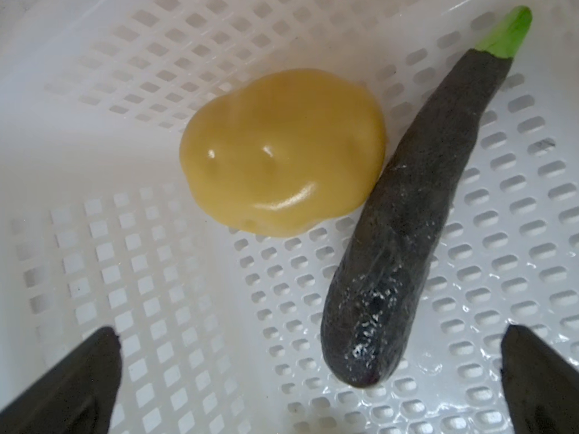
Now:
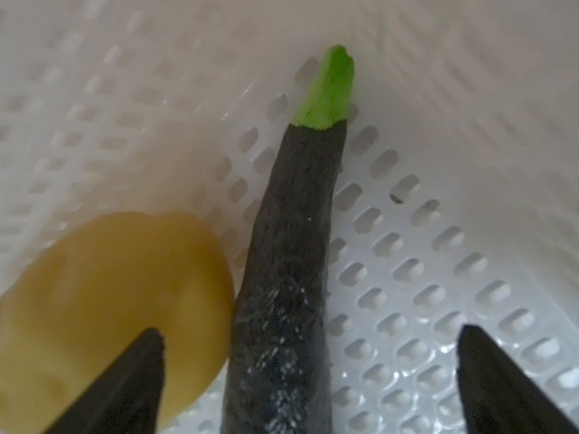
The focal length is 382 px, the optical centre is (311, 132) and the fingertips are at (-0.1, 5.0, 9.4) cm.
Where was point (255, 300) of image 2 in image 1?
[419, 155]
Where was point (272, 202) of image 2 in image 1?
[448, 95]
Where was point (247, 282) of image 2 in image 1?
[410, 143]
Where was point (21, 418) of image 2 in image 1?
[228, 181]
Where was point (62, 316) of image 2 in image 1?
[280, 118]
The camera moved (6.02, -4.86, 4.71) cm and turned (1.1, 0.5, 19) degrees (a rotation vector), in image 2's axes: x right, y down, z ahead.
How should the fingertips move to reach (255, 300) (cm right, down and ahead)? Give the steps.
Same point in image 1: (419, 155)
Lens distortion: small
Without the rotation = (419, 155) rotated by (-1.1, -0.5, -19) degrees = (418, 126)
Parallax in y = 126 - 300 = -174 px
Pixels from centre = 126 - 132 = -6 px
Depth = (focal length × move down - pixels from centre × move ahead) / parallax = (382 × (-4.86) - (-6) × 4.71) / (-174) = (-1856.52 - (-28.26)) / (-174) = -1828.26 / (-174) = 10.5 cm
Right of the camera ≈ -1.6 cm
Down from the camera ≈ 4.4 cm
From the fingertips = (right, down, depth) - fingertips = (-1.6, 4.4, 10.5) - (-0.1, 5.0, 9.4) = (-1.5, -0.6, 1.1) cm
Is that point where the fingertips would close? maybe
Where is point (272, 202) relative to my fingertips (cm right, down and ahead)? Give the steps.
Same point in image 1: (448, 95)
Lens distortion: small
Without the rotation = (448, 95) rotated by (-1.1, -0.5, -19) degrees = (426, 61)
Parallax in x = 426 - 272 = 154 px
Pixels from centre = 426 - 311 = 115 px
Depth = (focal length × move right - pixels from centre × move ahead) / parallax = (382 × 6.02 - 115 × 4.71) / 154 = (2299.64 - 541.65) / 154 = 1757.99 / 154 = 11.4 cm
Right of the camera = (x - centre x) × depth / focal length = (272 - 311) × 11.4 / 382 = -1.2 cm
Down from the camera = (y - centre y) × depth / focal length = (202 - 132) × 11.4 / 382 = 2.1 cm
From the fingertips = (right, down, depth) - fingertips = (-1.2, 2.1, 11.4) - (-0.1, 5.0, 9.4) = (-1.1, -2.9, 2.0) cm
Is that point where the fingertips would close? no
